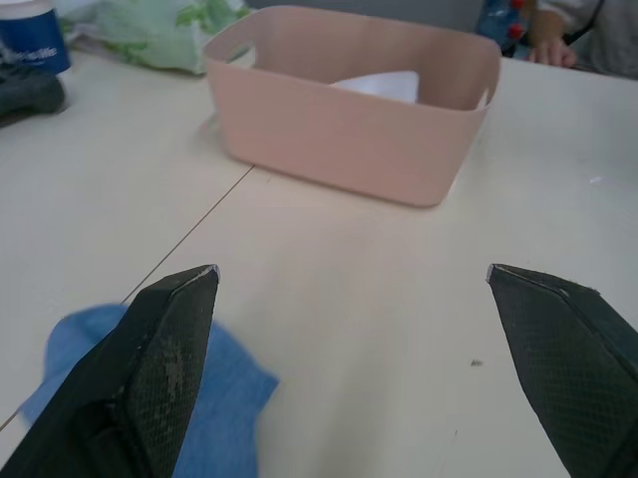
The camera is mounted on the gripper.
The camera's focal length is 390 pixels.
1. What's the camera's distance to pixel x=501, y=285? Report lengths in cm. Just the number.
9.6
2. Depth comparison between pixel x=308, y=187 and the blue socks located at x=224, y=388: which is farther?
pixel x=308, y=187
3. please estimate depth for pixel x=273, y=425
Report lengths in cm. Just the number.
21.0
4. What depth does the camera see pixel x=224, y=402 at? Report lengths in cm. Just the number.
20.0
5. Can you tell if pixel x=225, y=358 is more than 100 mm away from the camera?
Yes
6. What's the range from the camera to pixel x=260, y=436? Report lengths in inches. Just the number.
8.1
